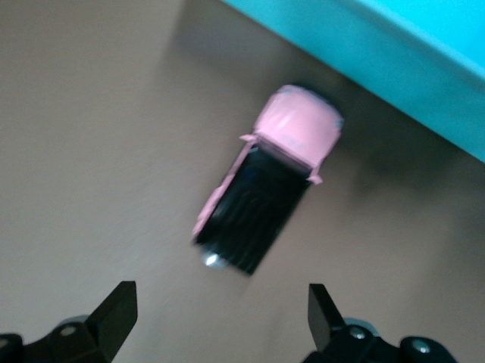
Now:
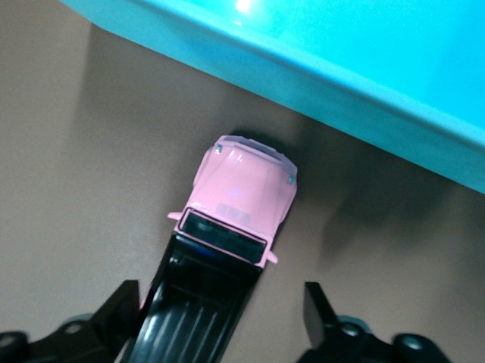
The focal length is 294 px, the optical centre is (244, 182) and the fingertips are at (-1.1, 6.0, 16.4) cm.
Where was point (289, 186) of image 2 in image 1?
[336, 129]
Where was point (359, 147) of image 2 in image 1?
[389, 110]
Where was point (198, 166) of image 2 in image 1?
[262, 108]
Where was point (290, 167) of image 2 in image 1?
[337, 115]
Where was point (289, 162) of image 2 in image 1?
[336, 111]
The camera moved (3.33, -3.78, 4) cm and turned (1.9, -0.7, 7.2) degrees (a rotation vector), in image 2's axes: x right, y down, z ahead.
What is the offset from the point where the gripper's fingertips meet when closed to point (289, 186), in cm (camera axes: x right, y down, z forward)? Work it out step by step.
Same point in image 1: (336, 129)
Lens distortion: small
Corrected for the turn = (336, 129) rotated by (-1.9, 0.7, -7.2) degrees = (333, 128)
Shift in y = 128 - 186 = -58 px
Pixels from centre = 128 - 182 = -54 px
Depth = (focal length * move down - pixels from centre * move ahead) / shift = (294 * (-3.78) - (-54) * 4) / (-58) = (-1111.32 - (-216)) / (-58) = -895.32 / (-58) = 15.4 cm
Right of the camera = (x - centre x) * depth / focal length = (289 - 244) * 15.4 / 294 = 2.4 cm
Down from the camera = (y - centre y) * depth / focal length = (186 - 182) * 15.4 / 294 = 0.2 cm
From the fingertips = (right, down, depth) - fingertips = (2.4, 0.2, 15.4) - (-1.1, 6.0, 16.4) = (3.5, -5.8, -1.0) cm
Between the fingers? no
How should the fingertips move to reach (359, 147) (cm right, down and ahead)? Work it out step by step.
Same point in image 1: (389, 110)
Lens distortion: small
Corrected for the turn = (389, 110) rotated by (-1.9, 0.7, -7.2) degrees = (383, 102)
Shift in y = 102 - 147 = -45 px
Pixels from centre = 102 - 182 = -80 px
Depth = (focal length * move down - pixels from centre * move ahead) / shift = (294 * (-3.78) - (-80) * 4) / (-45) = (-1111.32 - (-320)) / (-45) = -791.32 / (-45) = 17.6 cm
Right of the camera = (x - centre x) * depth / focal length = (359 - 244) * 17.6 / 294 = 6.9 cm
Down from the camera = (y - centre y) * depth / focal length = (147 - 182) * 17.6 / 294 = -2.1 cm
From the fingertips = (right, down, depth) - fingertips = (6.9, -2.1, 17.6) - (-1.1, 6.0, 16.4) = (8.0, -8.1, 1.2) cm
Between the fingers? no
